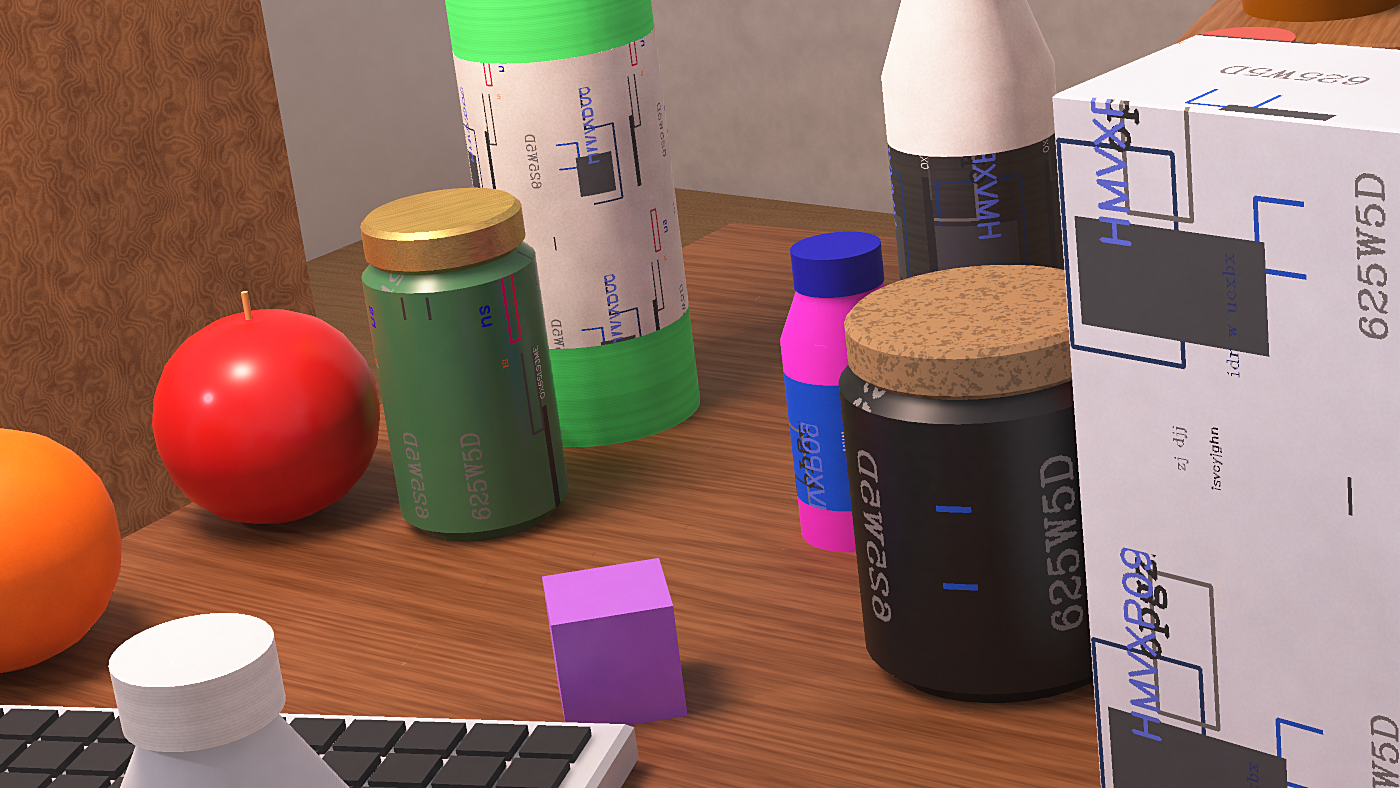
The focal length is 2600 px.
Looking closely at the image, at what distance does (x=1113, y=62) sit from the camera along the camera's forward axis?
149.08 inches

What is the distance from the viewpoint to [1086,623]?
0.746m

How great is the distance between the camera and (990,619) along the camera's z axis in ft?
2.427

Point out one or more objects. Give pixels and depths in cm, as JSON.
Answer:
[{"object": "block", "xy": [615, 644], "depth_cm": 76.0}]

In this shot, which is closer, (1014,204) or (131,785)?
(131,785)

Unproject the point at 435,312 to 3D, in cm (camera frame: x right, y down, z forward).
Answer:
(-9.0, -2.8, 87.9)

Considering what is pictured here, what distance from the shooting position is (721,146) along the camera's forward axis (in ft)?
14.245

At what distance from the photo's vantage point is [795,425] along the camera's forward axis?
86.4 centimetres

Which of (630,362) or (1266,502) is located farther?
(630,362)

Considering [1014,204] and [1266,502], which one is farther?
[1014,204]

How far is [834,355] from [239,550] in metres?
0.237

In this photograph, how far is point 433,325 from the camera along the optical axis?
880mm

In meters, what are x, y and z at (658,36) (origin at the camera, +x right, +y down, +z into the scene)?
(-0.070, -0.599, 4.350)

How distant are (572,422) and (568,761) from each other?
28.4 centimetres

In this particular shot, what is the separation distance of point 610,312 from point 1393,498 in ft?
1.418

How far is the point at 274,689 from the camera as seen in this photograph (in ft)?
1.547

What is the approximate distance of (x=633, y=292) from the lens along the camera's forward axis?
0.972 metres

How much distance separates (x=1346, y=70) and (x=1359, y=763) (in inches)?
6.46
